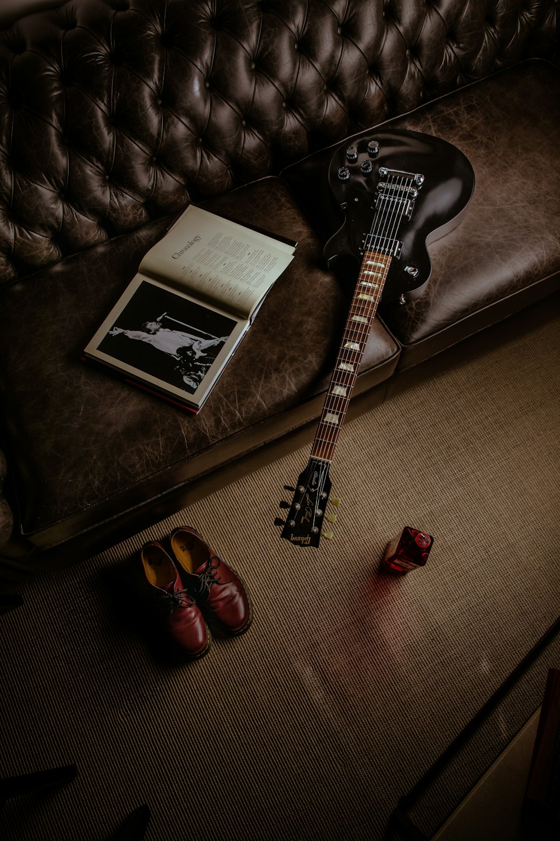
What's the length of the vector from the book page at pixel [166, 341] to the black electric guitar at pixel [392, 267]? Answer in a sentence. The distance separating the book page at pixel [166, 341] and the black electric guitar at pixel [392, 267] is roughly 0.49m.
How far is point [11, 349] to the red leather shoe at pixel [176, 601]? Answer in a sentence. The estimated distance from the red leather shoe at pixel [176, 601] to point [11, 349] is 0.63m.
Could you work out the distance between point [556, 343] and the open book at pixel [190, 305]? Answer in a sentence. From point [556, 343] to the open book at pixel [190, 305] it is 1.05m.
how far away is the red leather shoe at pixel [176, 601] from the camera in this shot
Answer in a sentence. Measured from the camera, the red leather shoe at pixel [176, 601] is 1.38m away.
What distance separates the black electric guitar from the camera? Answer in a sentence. From the lens, the black electric guitar is about 1.35m away.
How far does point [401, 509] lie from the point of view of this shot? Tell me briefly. Point [401, 509] is at a depth of 1.59m.
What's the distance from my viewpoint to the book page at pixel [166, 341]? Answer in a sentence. The depth at the book page at pixel [166, 341] is 1.30m.
